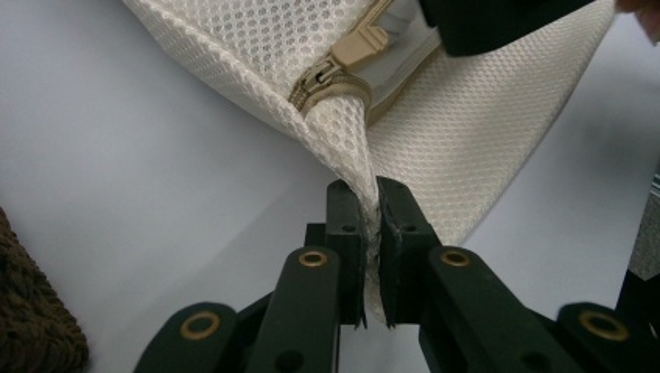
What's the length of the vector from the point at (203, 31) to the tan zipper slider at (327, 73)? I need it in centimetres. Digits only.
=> 4.4
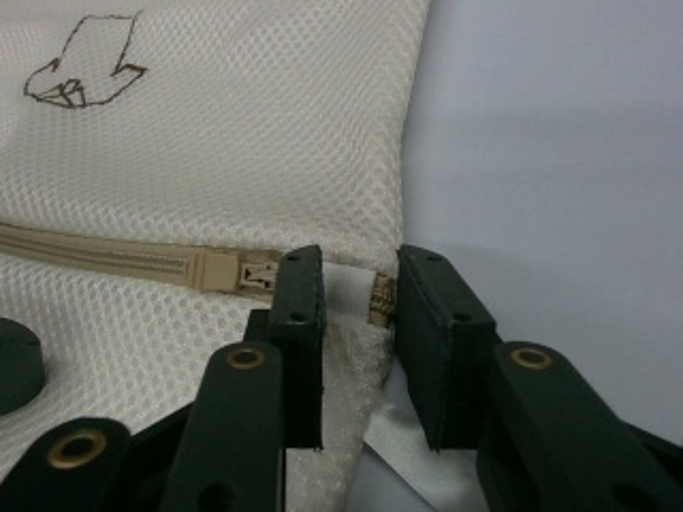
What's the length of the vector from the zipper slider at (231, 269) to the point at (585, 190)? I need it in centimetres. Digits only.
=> 9.3
